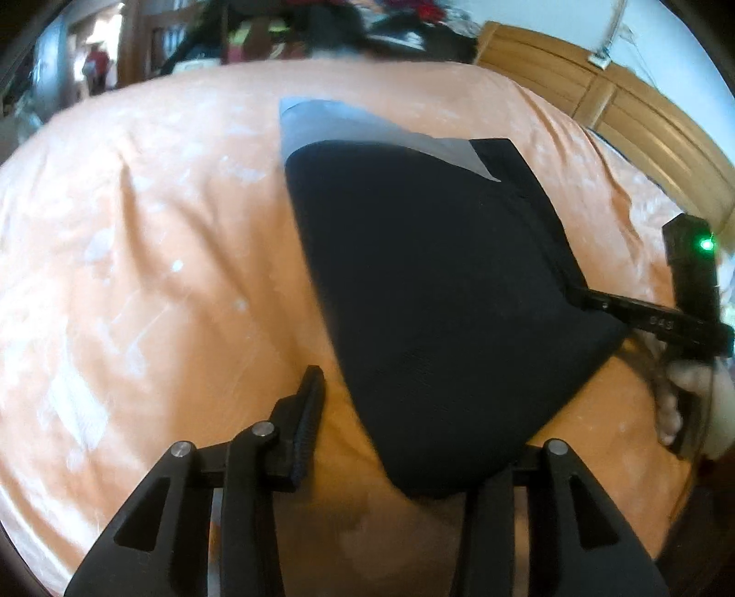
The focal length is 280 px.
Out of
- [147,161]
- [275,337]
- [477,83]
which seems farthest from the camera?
[477,83]

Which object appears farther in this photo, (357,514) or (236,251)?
(236,251)

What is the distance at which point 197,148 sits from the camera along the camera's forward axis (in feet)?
0.720

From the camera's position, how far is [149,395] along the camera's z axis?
8.7 centimetres

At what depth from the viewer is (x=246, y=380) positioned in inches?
4.25

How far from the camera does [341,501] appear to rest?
0.089 m

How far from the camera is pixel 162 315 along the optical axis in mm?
109

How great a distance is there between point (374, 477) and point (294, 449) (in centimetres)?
4.4

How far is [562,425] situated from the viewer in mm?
115

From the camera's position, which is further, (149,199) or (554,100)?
(554,100)

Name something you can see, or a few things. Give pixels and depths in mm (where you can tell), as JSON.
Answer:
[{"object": "black garment", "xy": [441, 294]}, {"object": "grey band", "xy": [349, 126]}, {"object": "wooden headboard", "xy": [634, 110]}, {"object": "orange bedspread", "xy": [138, 257], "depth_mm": 120}]

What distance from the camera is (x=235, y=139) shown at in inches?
9.57

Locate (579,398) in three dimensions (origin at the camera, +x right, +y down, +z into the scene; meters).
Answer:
(0.129, 0.055, 0.128)

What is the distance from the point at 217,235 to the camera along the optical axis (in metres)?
0.150

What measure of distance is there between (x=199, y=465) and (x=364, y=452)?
6.3 cm

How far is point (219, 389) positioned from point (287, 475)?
2.23 inches

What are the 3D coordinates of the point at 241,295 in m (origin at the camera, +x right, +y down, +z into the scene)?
(-0.061, -0.006, 0.131)

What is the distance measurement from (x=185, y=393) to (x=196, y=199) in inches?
5.64
